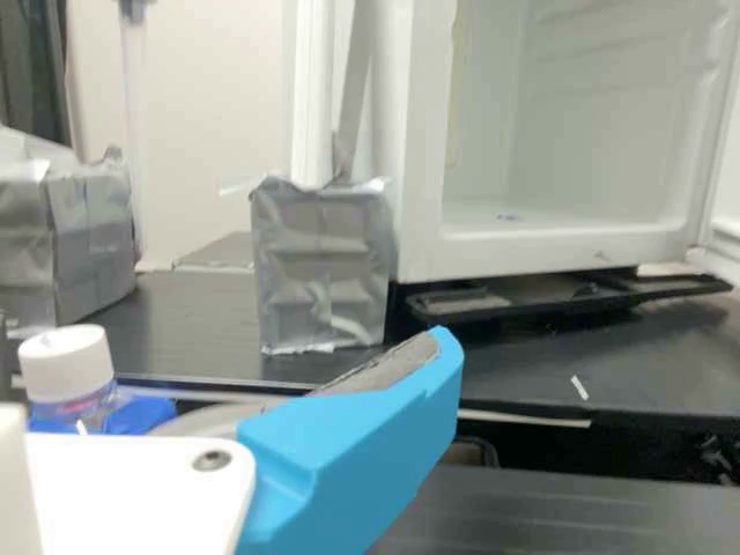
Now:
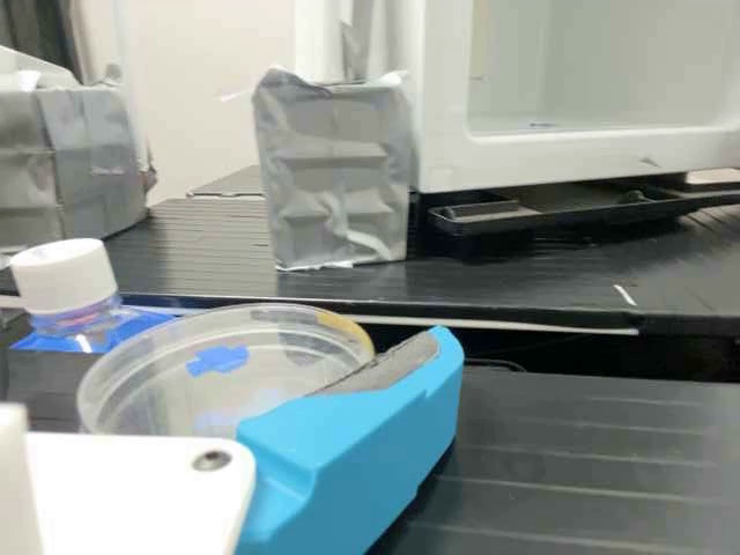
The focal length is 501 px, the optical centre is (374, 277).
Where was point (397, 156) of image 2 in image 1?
[378, 251]
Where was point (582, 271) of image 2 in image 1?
[543, 360]
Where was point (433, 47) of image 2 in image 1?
[411, 160]
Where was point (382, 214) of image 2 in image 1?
[363, 302]
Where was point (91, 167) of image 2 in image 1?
[89, 246]
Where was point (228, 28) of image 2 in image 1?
[218, 102]
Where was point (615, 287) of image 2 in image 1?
[571, 380]
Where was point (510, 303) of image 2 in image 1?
[478, 393]
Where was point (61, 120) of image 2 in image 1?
[66, 204]
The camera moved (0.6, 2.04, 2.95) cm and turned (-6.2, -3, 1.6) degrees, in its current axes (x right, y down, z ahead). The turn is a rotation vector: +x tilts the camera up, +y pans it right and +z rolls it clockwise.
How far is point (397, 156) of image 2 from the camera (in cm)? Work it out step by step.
Same point in image 1: (378, 251)
Lens distortion: small
Corrected for the turn = (378, 251) rotated by (6.2, 3, -1.6) degrees = (403, 196)
Shift in y = 196 - 156 = 40 px
Pixels from centre = 196 - 277 = -81 px
Depth = (focal length * move down - pixels from centre * move ahead) / shift = (501 * 2.04 - (-81) * 2.95) / 40 = (1022.04 - (-238.95)) / 40 = 1260.99 / 40 = 31.5 cm
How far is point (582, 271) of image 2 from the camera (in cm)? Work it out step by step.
Same point in image 1: (543, 360)
Lens distortion: small
Corrected for the turn = (543, 360) rotated by (6.2, 3, -1.6) degrees = (572, 301)
Shift in y = 301 - 271 = 30 px
Pixels from centre = 301 - 277 = 24 px
Depth = (focal length * move down - pixels from centre * move ahead) / shift = (501 * 2.04 - 24 * 2.95) / 30 = (1022.04 - 70.8) / 30 = 951.24 / 30 = 31.7 cm
